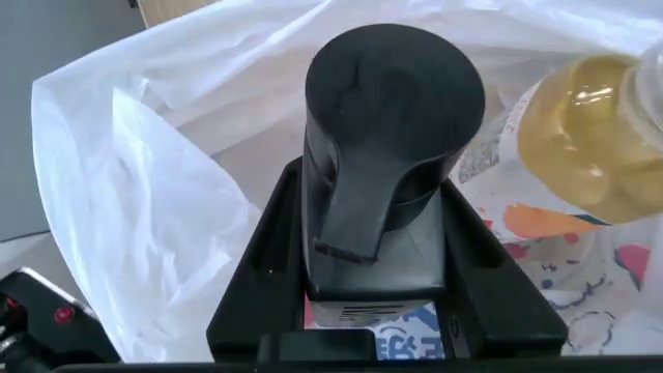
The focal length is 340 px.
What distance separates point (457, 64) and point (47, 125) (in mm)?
153

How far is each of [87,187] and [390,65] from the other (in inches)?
5.53

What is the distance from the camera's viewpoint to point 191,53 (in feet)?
0.496

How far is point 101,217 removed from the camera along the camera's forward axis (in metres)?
0.142

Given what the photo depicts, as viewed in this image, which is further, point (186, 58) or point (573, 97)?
point (186, 58)

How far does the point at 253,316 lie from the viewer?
0.232 ft

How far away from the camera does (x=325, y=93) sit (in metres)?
0.063

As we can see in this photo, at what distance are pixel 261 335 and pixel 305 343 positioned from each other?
0.035 ft

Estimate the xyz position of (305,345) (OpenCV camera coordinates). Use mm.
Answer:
(-5, 29, 61)

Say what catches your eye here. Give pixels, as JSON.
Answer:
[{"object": "printed packet", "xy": [565, 244]}]

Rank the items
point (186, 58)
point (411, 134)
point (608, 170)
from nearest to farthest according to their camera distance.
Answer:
point (411, 134)
point (608, 170)
point (186, 58)

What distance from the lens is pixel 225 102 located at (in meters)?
0.181

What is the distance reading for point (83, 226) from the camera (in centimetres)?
13.8

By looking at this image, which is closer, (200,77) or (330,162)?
(330,162)

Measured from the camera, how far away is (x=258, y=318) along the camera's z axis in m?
0.070

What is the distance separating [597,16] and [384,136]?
13.2 cm

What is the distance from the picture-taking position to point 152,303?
0.461 ft

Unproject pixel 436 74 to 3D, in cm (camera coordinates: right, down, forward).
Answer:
(2.0, -2.1, 6.5)
